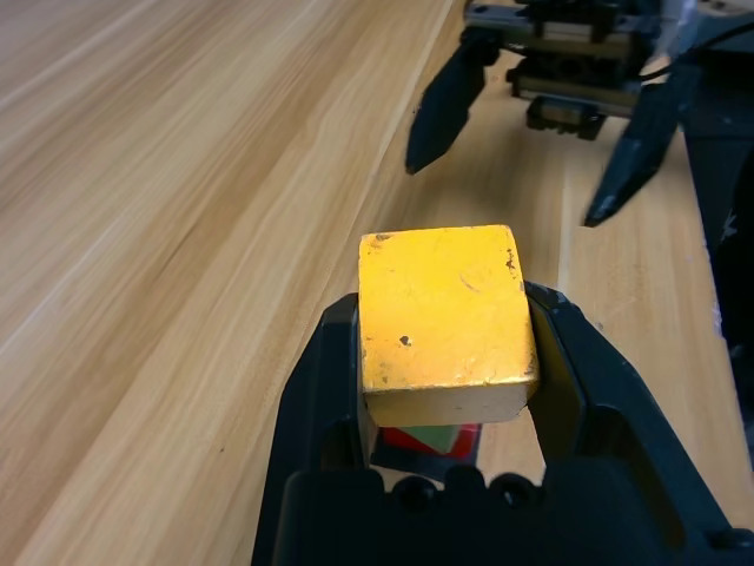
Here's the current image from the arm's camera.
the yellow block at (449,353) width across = 3.8 cm
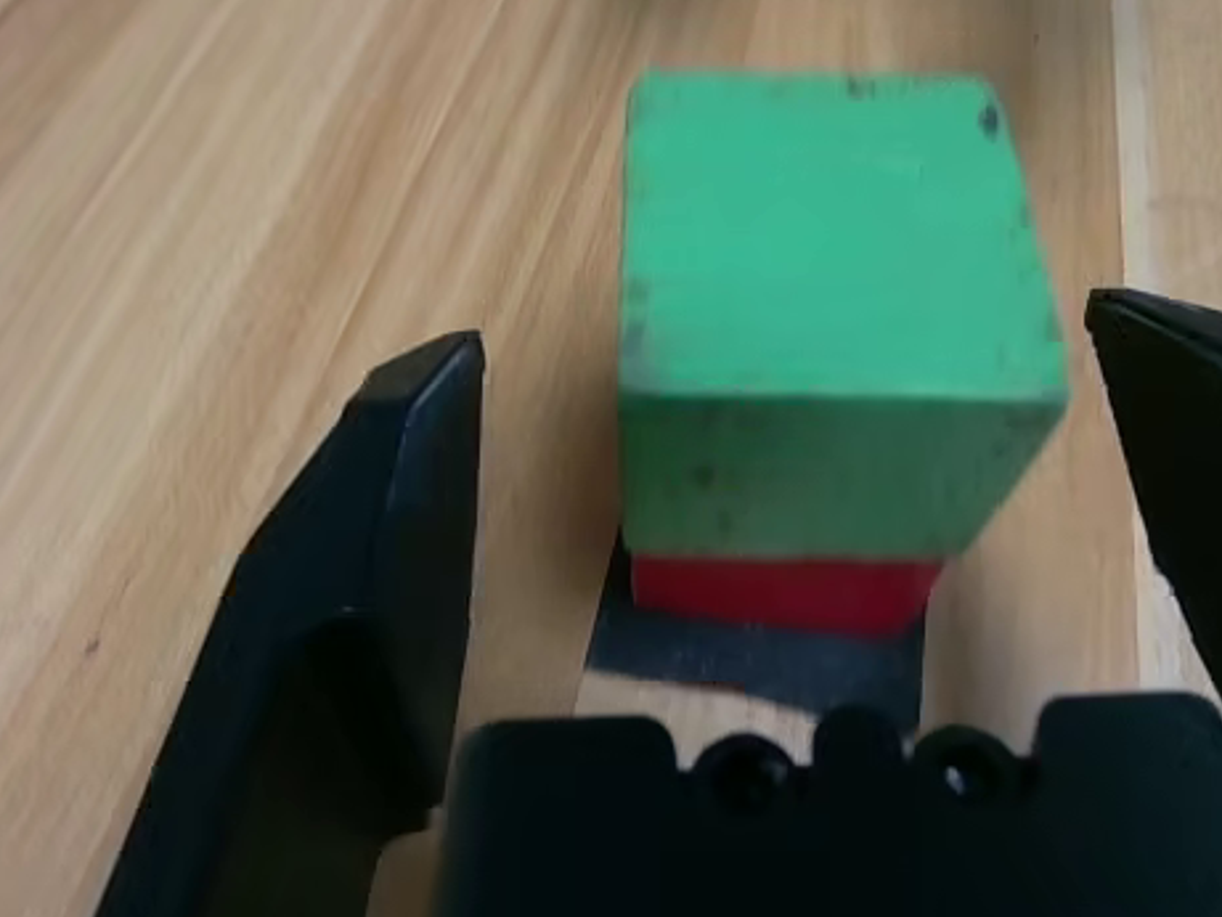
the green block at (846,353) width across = 4.2 cm
